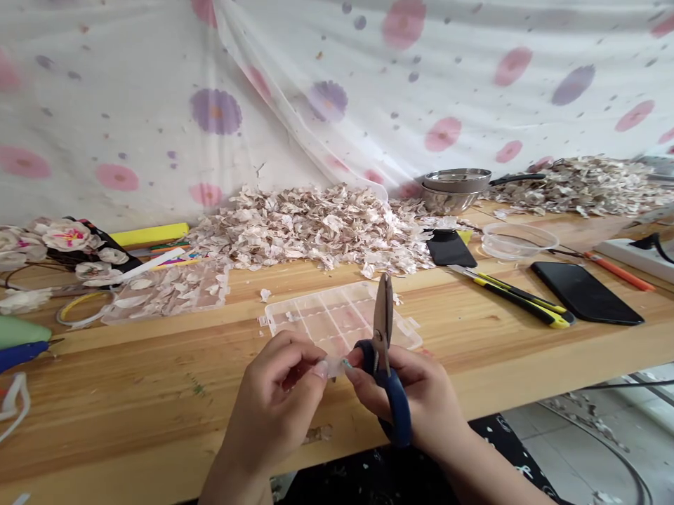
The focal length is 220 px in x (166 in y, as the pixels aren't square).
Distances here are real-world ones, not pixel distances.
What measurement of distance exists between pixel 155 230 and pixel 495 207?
975mm

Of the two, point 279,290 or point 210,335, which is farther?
point 279,290

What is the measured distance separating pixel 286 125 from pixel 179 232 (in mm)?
412

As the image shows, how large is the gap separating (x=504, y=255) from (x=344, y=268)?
0.336 meters

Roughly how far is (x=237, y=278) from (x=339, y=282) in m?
0.199

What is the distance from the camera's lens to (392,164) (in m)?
0.607

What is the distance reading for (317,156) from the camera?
20.53 inches

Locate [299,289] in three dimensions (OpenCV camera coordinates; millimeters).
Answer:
(-69, 90, 393)

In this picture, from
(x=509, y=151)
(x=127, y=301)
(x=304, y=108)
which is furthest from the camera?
(x=509, y=151)

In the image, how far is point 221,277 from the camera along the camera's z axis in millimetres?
403

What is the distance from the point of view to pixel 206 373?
0.264m

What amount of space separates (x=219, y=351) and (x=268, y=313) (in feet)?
0.300

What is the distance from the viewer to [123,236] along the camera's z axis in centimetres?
51.0

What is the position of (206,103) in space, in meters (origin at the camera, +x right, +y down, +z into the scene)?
(-0.245, -0.371, 0.393)

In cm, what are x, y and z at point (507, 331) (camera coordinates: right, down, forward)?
(23.5, 14.7, 33.1)

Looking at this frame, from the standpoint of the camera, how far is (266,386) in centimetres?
15.3

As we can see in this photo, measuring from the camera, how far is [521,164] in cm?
75.2

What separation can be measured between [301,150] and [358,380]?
0.572 m

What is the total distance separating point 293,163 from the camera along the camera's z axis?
1.764ft

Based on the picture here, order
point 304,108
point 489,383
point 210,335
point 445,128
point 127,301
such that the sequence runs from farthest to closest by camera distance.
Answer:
point 445,128 → point 304,108 → point 127,301 → point 210,335 → point 489,383

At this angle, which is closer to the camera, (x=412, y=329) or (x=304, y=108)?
(x=412, y=329)

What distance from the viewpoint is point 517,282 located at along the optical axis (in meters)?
0.423

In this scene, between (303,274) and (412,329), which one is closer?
(412,329)
